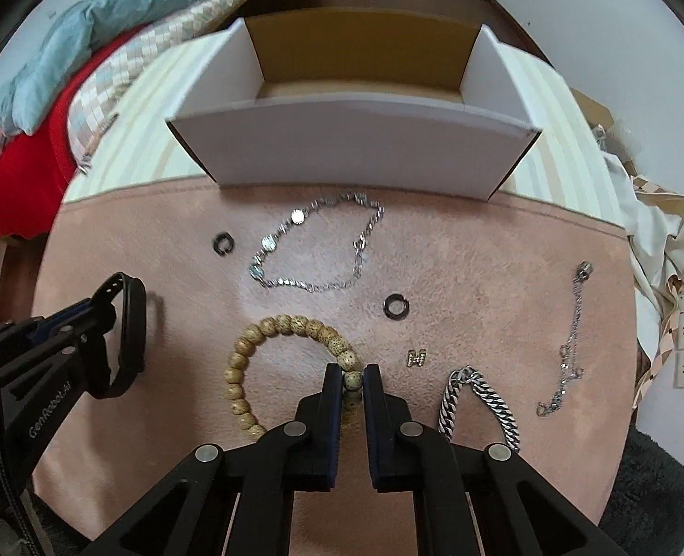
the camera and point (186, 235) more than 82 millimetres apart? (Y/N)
Y.
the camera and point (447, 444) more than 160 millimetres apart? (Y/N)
N.
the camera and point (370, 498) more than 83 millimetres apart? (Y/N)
Y.
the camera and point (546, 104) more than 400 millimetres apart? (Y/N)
N.
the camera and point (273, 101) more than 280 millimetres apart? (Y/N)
N.
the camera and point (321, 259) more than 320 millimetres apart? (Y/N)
N.
